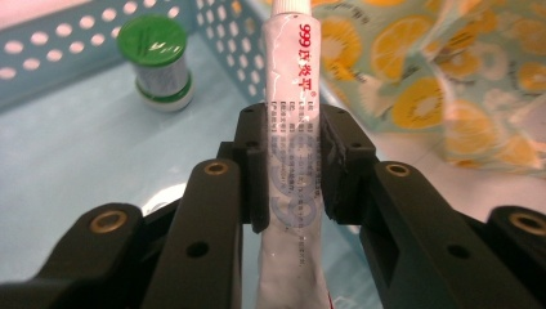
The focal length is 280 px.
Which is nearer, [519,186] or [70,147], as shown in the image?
[70,147]

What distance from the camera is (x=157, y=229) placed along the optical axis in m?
0.07

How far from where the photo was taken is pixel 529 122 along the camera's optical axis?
10.37 inches

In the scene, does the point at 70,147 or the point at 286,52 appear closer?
the point at 286,52

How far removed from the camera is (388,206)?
0.227ft

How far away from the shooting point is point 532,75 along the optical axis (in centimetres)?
28.3

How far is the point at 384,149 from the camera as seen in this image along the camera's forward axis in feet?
0.76

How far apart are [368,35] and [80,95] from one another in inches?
8.43

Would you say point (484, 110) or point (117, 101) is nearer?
point (117, 101)

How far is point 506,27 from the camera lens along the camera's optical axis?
30.3 cm

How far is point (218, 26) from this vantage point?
7.89 inches

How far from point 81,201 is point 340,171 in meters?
0.18

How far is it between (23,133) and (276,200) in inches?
7.83

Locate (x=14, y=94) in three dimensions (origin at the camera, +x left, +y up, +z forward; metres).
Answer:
(0.181, 0.042, 0.194)

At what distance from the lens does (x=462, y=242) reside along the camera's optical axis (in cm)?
5.5

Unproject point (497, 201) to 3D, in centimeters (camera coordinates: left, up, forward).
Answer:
(-19.0, -4.0, 23.4)

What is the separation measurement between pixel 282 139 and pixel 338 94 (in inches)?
5.70

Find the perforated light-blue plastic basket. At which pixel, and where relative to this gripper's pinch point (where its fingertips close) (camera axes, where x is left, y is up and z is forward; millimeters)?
(58, 44), offset (149, 70, 79)
